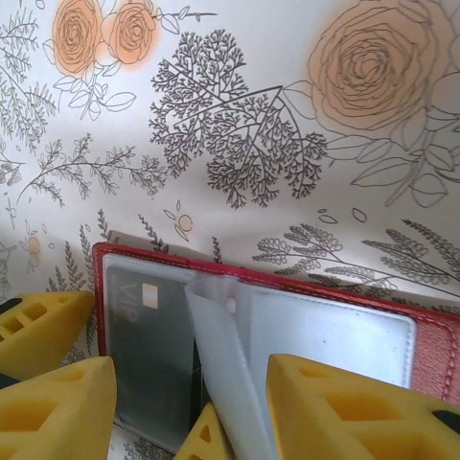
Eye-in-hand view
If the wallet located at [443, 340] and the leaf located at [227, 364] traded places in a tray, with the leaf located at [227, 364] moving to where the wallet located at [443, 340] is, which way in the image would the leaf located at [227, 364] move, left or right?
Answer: Right
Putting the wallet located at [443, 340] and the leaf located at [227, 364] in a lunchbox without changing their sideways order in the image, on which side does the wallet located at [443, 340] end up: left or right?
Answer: Right
